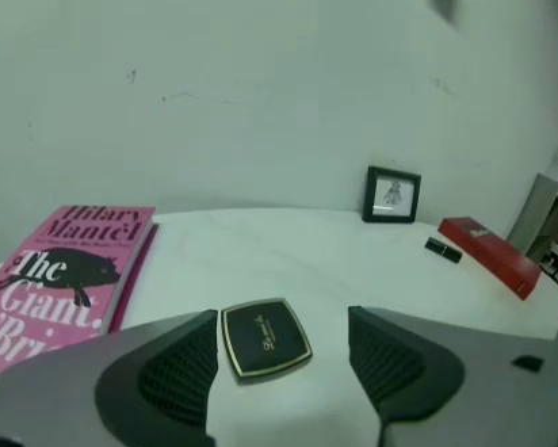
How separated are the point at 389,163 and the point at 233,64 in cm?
35.4

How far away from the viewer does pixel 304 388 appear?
5.56 inches

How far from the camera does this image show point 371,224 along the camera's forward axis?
405 mm

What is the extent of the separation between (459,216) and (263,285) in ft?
2.227

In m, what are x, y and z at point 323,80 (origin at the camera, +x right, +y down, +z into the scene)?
(0.074, -0.238, 0.293)

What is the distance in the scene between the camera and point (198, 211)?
343mm

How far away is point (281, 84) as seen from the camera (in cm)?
28.7

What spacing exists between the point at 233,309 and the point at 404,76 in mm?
474

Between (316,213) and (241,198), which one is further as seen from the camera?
(316,213)

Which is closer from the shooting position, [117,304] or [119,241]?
[117,304]

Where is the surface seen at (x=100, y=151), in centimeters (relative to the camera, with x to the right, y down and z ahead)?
(-31.4, -12.4, 27.9)

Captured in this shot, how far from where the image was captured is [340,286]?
9.69 inches

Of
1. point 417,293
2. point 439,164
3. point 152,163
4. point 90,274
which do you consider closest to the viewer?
point 90,274

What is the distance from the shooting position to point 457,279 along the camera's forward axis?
283 mm

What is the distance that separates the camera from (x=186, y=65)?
0.246 meters

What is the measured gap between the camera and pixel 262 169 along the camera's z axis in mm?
357

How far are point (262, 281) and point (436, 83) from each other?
51.3 cm

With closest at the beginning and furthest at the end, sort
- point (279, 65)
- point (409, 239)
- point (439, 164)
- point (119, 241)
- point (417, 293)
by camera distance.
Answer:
1. point (119, 241)
2. point (417, 293)
3. point (279, 65)
4. point (409, 239)
5. point (439, 164)

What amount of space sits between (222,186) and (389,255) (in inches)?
12.38

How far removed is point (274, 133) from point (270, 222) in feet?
0.505

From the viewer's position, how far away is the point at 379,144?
0.369m

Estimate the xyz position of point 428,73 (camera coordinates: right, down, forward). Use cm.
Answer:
(30.9, -30.3, 30.2)

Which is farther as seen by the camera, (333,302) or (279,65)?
(279,65)
